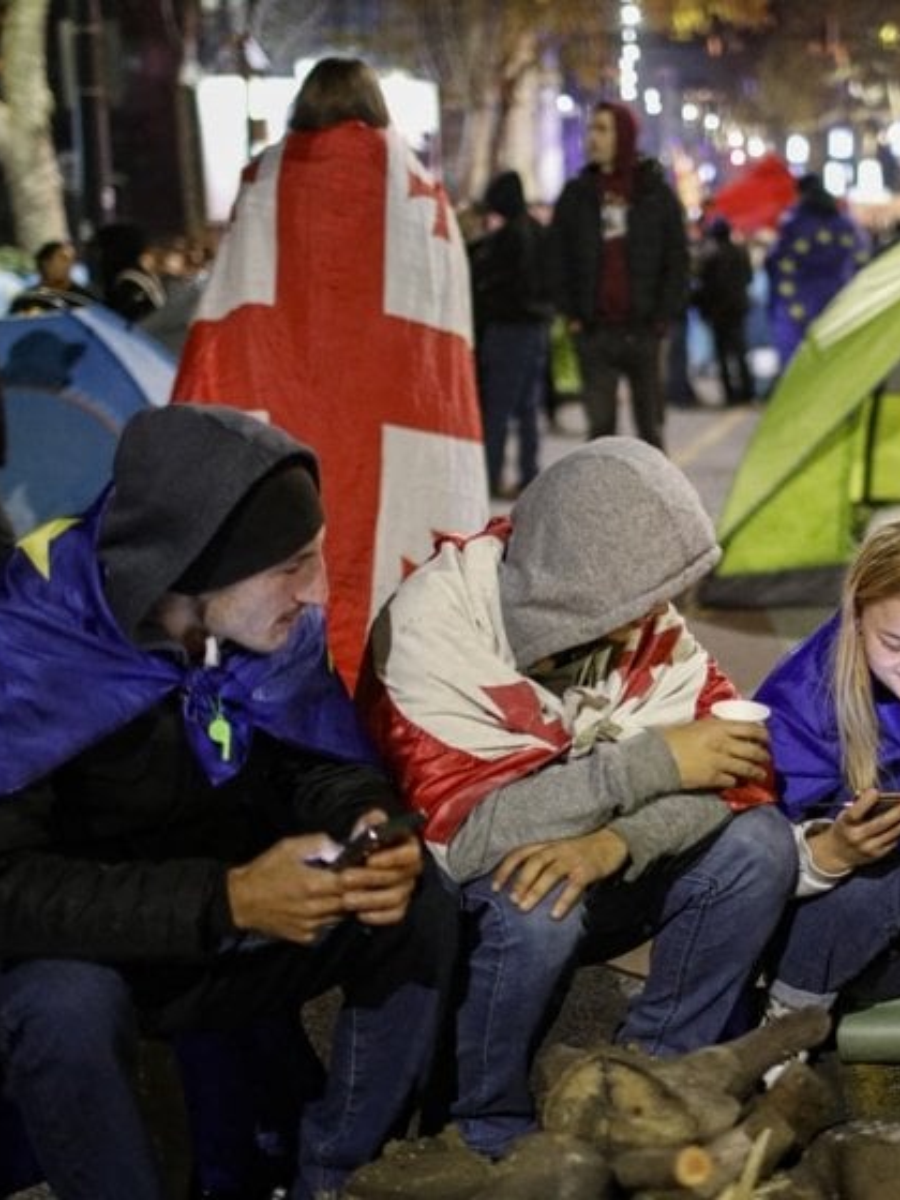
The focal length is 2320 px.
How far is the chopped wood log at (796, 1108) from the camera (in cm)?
388.3
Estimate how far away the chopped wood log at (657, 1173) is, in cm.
358.4
